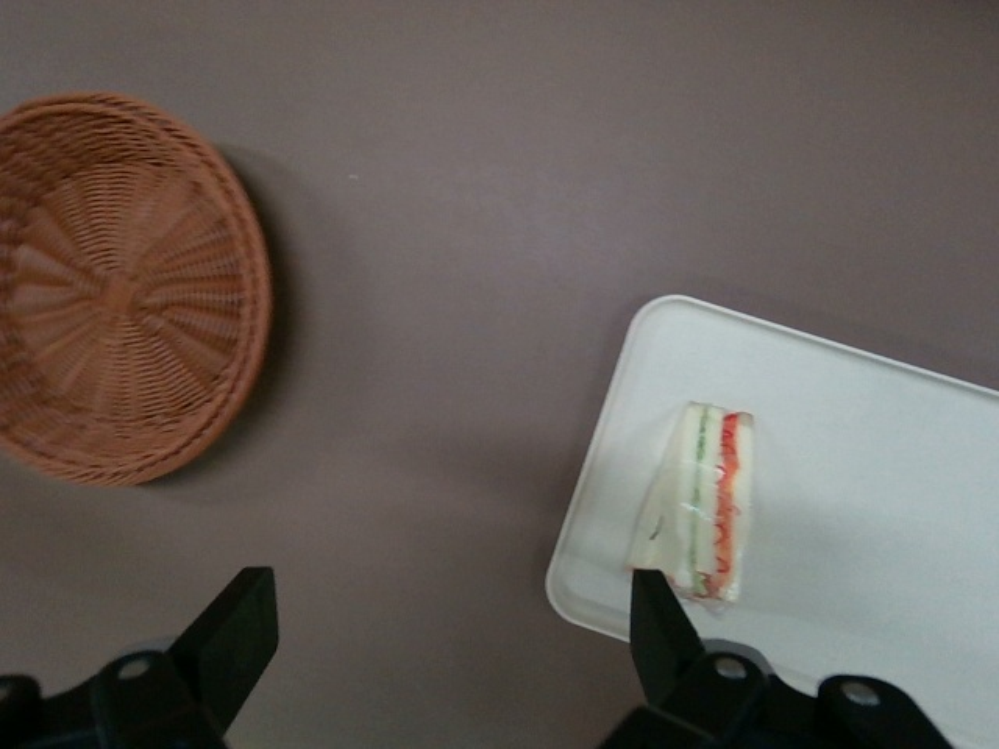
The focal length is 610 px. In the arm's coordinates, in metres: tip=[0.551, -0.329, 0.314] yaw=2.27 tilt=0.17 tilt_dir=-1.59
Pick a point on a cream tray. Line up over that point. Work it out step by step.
Cream tray: pixel (890, 470)
Where the gripper would land: (536, 428)
Gap right in the picture ≈ 0.257 m
Gap up in the picture ≈ -0.031 m
Picture right, in the arm's axes = (cos(yaw), sin(yaw)) = (cos(2.27), sin(2.27)) = (-0.644, 0.765)
Picture up, in the arm's axes = (-sin(yaw), cos(yaw)) = (-0.765, -0.644)
Move = gap right · picture right + gap up · picture up = 0.257 · (-0.644, 0.765) + (-0.031) · (-0.765, -0.644) = (-0.142, 0.217) m
Goal = tip + move = (0.551, -0.329) + (-0.142, 0.217) = (0.409, -0.112) m
Distance to move = √((-0.142)² + 0.217²) = 0.259 m
Already lined up (within 0.02 m)? 0.259 ≥ 0.02, so no
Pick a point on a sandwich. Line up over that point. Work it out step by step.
Sandwich: pixel (703, 504)
Where the gripper would land: (536, 428)
Gap right in the picture ≈ 0.112 m
Gap up in the picture ≈ -0.041 m
Picture right, in the arm's axes = (cos(yaw), sin(yaw)) = (cos(2.27), sin(2.27)) = (-0.644, 0.765)
Picture up, in the arm's axes = (-sin(yaw), cos(yaw)) = (-0.765, -0.644)
Move = gap right · picture right + gap up · picture up = 0.112 · (-0.644, 0.765) + (-0.041) · (-0.765, -0.644) = (-0.041, 0.112) m
Goal = tip + move = (0.551, -0.329) + (-0.041, 0.112) = (0.510, -0.217) m
Distance to move = √((-0.041)² + 0.112²) = 0.119 m
Already lined up (within 0.02 m)? 0.119 ≥ 0.02, so no
